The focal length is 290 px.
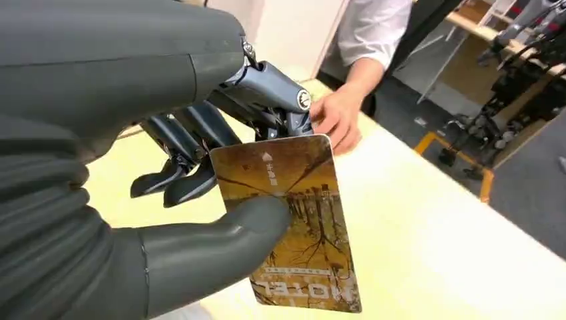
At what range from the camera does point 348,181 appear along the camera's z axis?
0.424 meters

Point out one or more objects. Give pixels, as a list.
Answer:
- gold-brown hotel card (294, 221)
